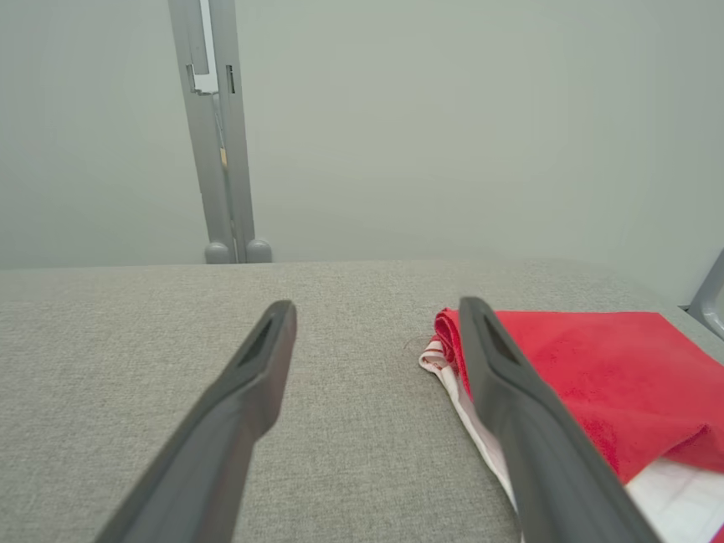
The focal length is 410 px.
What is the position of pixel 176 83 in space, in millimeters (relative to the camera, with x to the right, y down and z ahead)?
(-249, -252, 551)

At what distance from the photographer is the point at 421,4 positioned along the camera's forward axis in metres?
0.54

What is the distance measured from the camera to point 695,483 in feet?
0.65

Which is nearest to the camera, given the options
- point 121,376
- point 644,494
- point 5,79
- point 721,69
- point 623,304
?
point 644,494

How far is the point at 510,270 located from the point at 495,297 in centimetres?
6.7

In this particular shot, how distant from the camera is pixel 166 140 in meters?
0.59

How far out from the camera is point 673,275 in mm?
840

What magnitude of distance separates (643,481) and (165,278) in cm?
37.0

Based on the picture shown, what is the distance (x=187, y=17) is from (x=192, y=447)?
59.8 centimetres

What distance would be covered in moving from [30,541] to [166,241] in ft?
1.82

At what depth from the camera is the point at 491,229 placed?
0.73 meters

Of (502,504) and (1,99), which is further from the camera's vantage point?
(1,99)

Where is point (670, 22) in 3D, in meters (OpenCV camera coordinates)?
(0.439, -0.356, 0.573)

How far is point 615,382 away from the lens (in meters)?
0.23

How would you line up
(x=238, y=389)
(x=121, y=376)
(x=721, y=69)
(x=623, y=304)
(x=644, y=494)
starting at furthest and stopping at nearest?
(x=721, y=69) > (x=623, y=304) > (x=121, y=376) > (x=644, y=494) > (x=238, y=389)

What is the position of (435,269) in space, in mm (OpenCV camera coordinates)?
(72, -1, 403)

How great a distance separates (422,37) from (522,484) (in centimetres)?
60.5

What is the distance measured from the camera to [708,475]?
20.4cm

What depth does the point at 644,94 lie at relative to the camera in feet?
2.06

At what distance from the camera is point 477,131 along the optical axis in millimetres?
633

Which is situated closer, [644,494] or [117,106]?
[644,494]

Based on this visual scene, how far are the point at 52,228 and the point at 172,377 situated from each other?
54.4 centimetres
